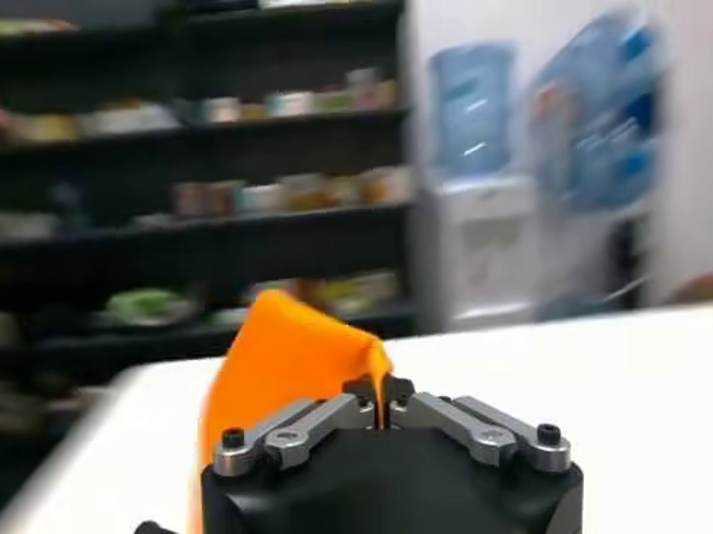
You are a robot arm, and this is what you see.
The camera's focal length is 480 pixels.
I need to know: is the surface at [265, 282] over 10 ft from the camera? Nope.
From this vantage point, how far off is the surface at [140, 22]? Reply in plain English. 4.9 ft or so.
Measure how far the surface at [469, 219] and the surface at [140, 22] are from each other. Reply in plain English. It's about 4.0 ft.
i need the depth for the surface at [228, 203]
Reply in plain English. 5.8 ft, roughly.
